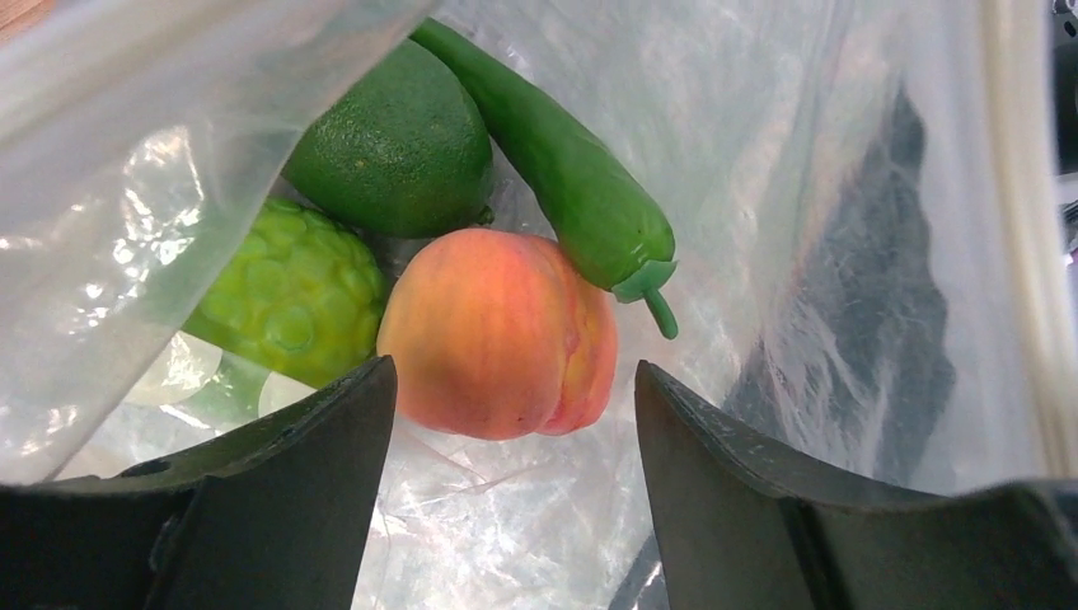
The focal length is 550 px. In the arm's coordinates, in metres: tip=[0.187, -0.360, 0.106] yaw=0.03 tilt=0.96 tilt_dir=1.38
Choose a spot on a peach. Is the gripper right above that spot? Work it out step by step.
Peach: pixel (496, 338)
Spot straight below the gripper: (510, 371)
Gap right in the picture ≈ -0.005 m
Gap up in the picture ≈ 0.009 m
Picture right, in the arm's axes = (cos(yaw), sin(yaw)) = (cos(0.03), sin(0.03)) = (1.000, 0.030)
Picture up, in the arm's axes = (-sin(yaw), cos(yaw)) = (-0.030, 1.000)
Move = gap right × picture right + gap up × picture up = -0.005 × (1.000, 0.030) + 0.009 × (-0.030, 1.000) = (-0.005, 0.009) m
New position = tip + move = (0.187, -0.360) + (-0.005, 0.009) = (0.182, -0.351) m
Distance to move = √((-0.005)² + 0.009²) = 0.010 m
Lined up (within 0.02 m)? 0.010 < 0.02, so yes
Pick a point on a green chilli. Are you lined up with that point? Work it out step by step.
Green chilli: pixel (573, 189)
Spot straight below the gripper: (510, 371)
Gap right in the picture ≈ 0.021 m
Gap up in the picture ≈ 0.054 m
Picture right, in the arm's axes = (cos(yaw), sin(yaw)) = (cos(0.03), sin(0.03)) = (1.000, 0.030)
Picture up, in the arm's axes = (-sin(yaw), cos(yaw)) = (-0.030, 1.000)
Move = gap right × picture right + gap up × picture up = 0.021 × (1.000, 0.030) + 0.054 × (-0.030, 1.000) = (0.019, 0.055) m
New position = tip + move = (0.187, -0.360) + (0.019, 0.055) = (0.206, -0.305) m
Distance to move = √(0.019² + 0.055²) = 0.058 m
Lined up (within 0.02 m)? 0.058 ≥ 0.02, so no
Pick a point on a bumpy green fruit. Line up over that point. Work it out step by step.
Bumpy green fruit: pixel (291, 292)
Spot straight below the gripper: (510, 371)
Gap right in the picture ≈ -0.062 m
Gap up in the picture ≈ 0.023 m
Picture right, in the arm's axes = (cos(yaw), sin(yaw)) = (cos(0.03), sin(0.03)) = (1.000, 0.030)
Picture up, in the arm's axes = (-sin(yaw), cos(yaw)) = (-0.030, 1.000)
Move = gap right × picture right + gap up × picture up = -0.062 × (1.000, 0.030) + 0.023 × (-0.030, 1.000) = (-0.063, 0.021) m
New position = tip + move = (0.187, -0.360) + (-0.063, 0.021) = (0.124, -0.339) m
Distance to move = √((-0.063)² + 0.021²) = 0.066 m
Lined up before the move (within 0.02 m)? 0.066 ≥ 0.02, so no
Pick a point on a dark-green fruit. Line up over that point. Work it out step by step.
Dark-green fruit: pixel (395, 145)
Spot straight below the gripper: (510, 371)
Gap right in the picture ≈ -0.032 m
Gap up in the picture ≈ 0.072 m
Picture right, in the arm's axes = (cos(yaw), sin(yaw)) = (cos(0.03), sin(0.03)) = (1.000, 0.030)
Picture up, in the arm's axes = (-sin(yaw), cos(yaw)) = (-0.030, 1.000)
Move = gap right × picture right + gap up × picture up = -0.032 × (1.000, 0.030) + 0.072 × (-0.030, 1.000) = (-0.034, 0.071) m
New position = tip + move = (0.187, -0.360) + (-0.034, 0.071) = (0.153, -0.289) m
Distance to move = √((-0.034)² + 0.071²) = 0.079 m
Lined up before the move (within 0.02 m)? 0.079 ≥ 0.02, so no
